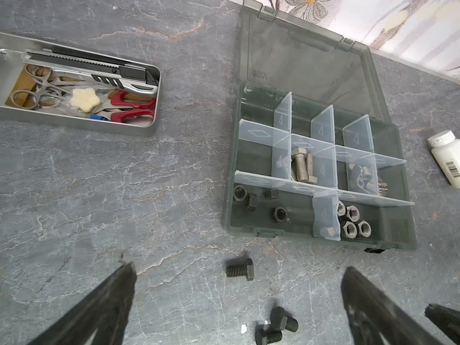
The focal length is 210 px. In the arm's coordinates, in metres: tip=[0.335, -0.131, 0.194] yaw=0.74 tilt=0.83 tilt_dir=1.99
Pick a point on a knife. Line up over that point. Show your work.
Knife: pixel (91, 68)
Spot straight below the gripper: (189, 245)
Error right in the picture ~ -0.135 m
Error up in the picture ~ 0.196 m
Picture right, in the arm's axes = (cos(yaw), sin(yaw)) = (cos(0.74), sin(0.74)) = (0.738, 0.674)
Picture up, in the arm's axes = (-sin(yaw), cos(yaw)) = (-0.674, 0.738)
Move = error right * picture right + error up * picture up = -0.135 * (0.738, 0.674) + 0.196 * (-0.674, 0.738) = (-0.232, 0.054) m
Target = tip + move = (0.335, -0.131) + (-0.232, 0.054) = (0.103, -0.077) m
Distance to move = sqrt((-0.232)**2 + 0.054**2) = 0.238 m
Lined up to begin with (within 0.02 m)? 0.238 >= 0.02, so no
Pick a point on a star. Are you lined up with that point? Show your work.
Star: pixel (85, 99)
Spot straight below the gripper: (189, 245)
Error right in the picture ~ -0.137 m
Error up in the picture ~ 0.160 m
Picture right, in the arm's axes = (cos(yaw), sin(yaw)) = (cos(0.74), sin(0.74)) = (0.738, 0.674)
Picture up, in the arm's axes = (-sin(yaw), cos(yaw)) = (-0.674, 0.738)
Move = error right * picture right + error up * picture up = -0.137 * (0.738, 0.674) + 0.160 * (-0.674, 0.738) = (-0.209, 0.026) m
Target = tip + move = (0.335, -0.131) + (-0.209, 0.026) = (0.126, -0.105) m
Distance to move = sqrt((-0.209)**2 + 0.026**2) = 0.211 m
Lined up (within 0.02 m)? 0.211 >= 0.02, so no
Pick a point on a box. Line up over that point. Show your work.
Box: pixel (390, 227)
Spot straight below the gripper: (189, 245)
Error right in the picture ~ 0.319 m
Error up in the picture ~ 0.017 m
Picture right, in the arm's axes = (cos(yaw), sin(yaw)) = (cos(0.74), sin(0.74)) = (0.738, 0.674)
Picture up, in the arm's axes = (-sin(yaw), cos(yaw)) = (-0.674, 0.738)
Move = error right * picture right + error up * picture up = 0.319 * (0.738, 0.674) + 0.017 * (-0.674, 0.738) = (0.224, 0.228) m
Target = tip + move = (0.335, -0.131) + (0.224, 0.228) = (0.559, 0.097) m
Distance to move = sqrt(0.224**2 + 0.228**2) = 0.320 m
Lined up to begin with (within 0.02 m)? 0.320 >= 0.02, so no
